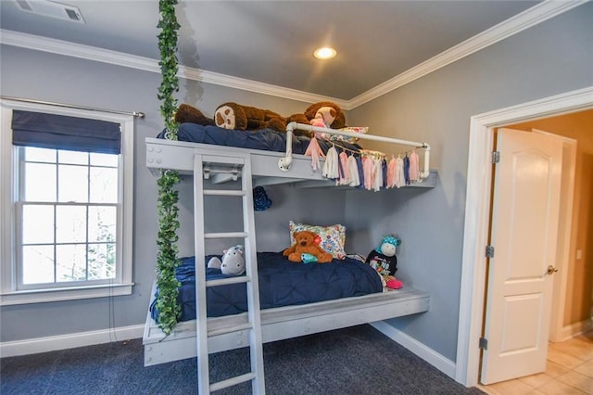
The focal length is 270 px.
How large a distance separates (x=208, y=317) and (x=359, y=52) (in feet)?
8.08

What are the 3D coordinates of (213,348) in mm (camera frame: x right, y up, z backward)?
(-513, -932, -1647)

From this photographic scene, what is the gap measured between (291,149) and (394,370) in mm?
2092

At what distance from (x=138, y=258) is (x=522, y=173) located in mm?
3601

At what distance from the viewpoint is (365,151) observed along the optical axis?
2160mm

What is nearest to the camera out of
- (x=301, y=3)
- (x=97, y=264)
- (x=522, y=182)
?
(x=301, y=3)

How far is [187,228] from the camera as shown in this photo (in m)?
2.88

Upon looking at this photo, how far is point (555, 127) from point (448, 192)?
1534mm

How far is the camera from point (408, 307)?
2.38 metres

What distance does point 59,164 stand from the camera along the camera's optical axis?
8.16 ft

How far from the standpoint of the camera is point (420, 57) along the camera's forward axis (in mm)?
2432

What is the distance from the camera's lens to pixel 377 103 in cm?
318

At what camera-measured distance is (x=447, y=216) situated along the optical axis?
236cm

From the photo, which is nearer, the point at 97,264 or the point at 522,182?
the point at 522,182

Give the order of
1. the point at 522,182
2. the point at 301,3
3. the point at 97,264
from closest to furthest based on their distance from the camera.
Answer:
the point at 301,3 → the point at 522,182 → the point at 97,264

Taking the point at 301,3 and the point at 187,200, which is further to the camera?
the point at 187,200

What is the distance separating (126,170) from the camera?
2635 millimetres

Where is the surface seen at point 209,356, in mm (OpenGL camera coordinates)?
(-818, -1500, -2512)

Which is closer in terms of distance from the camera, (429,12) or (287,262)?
(429,12)

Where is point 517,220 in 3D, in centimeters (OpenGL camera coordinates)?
(181, -19, -218)

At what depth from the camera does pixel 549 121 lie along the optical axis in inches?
105

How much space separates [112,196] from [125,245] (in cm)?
51

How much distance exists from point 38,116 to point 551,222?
457 cm
